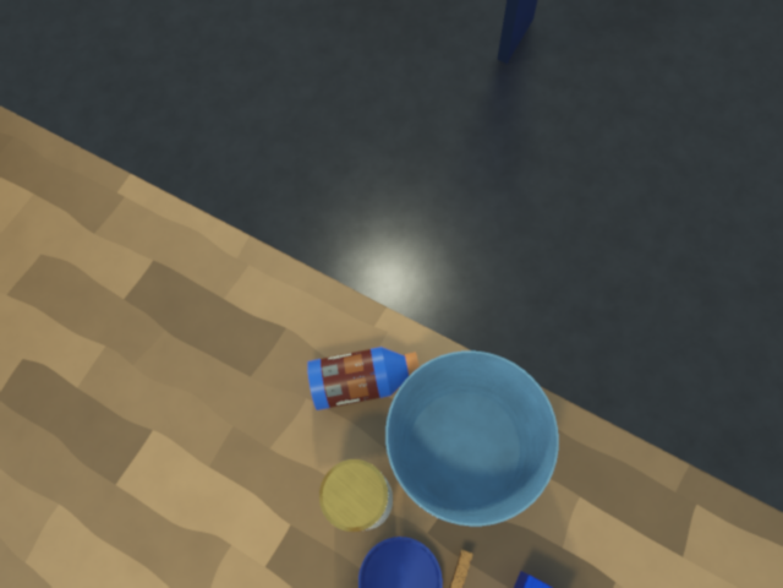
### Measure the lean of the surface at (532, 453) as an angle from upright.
approx. 16°

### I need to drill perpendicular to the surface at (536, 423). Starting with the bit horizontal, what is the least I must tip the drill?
approx. 10°

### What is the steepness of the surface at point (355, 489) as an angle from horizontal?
approx. 0°

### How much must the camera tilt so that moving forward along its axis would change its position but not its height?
approx. 70°

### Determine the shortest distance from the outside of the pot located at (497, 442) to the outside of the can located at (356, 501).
approx. 0.4 inches

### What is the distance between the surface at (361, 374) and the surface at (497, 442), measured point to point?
approx. 6.9 inches

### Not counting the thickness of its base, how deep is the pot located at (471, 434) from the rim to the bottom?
approx. 4.4 inches

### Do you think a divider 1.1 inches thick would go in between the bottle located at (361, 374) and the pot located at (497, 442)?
no

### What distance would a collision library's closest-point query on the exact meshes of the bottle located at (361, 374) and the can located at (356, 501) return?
approx. 2.8 inches

